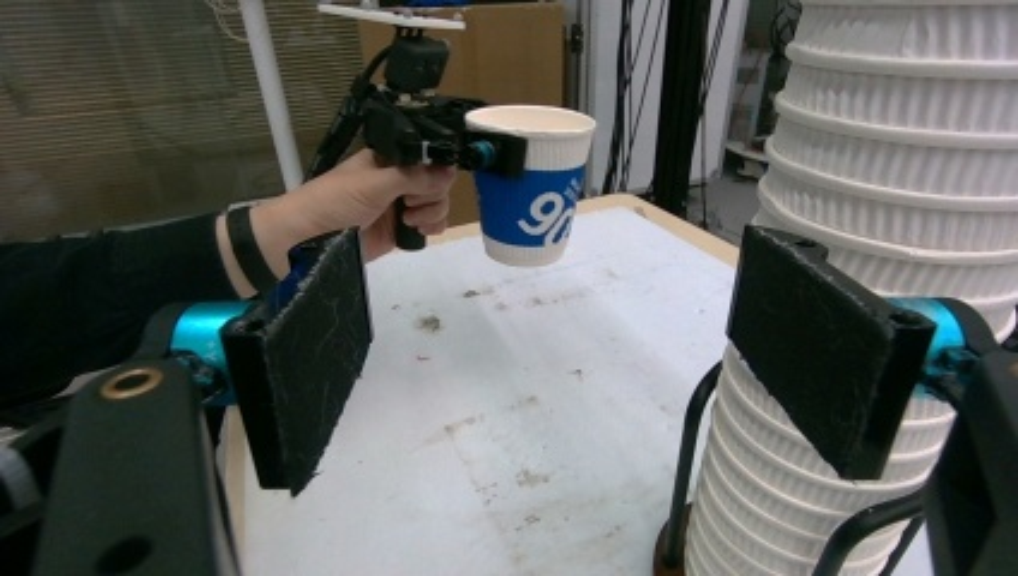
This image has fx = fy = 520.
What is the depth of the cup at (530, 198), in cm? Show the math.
Actual size ≈ 10.7 cm
Endpoints: (530, 106), (530, 265)
Size in pixels = 265 - 106 = 159 px
Distance from the camera = focal length · actual size / size in pixels = 520 · 10.7 / 159 = 35.0 cm
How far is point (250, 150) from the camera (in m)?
2.424
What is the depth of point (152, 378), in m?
0.067
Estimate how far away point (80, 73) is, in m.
1.988
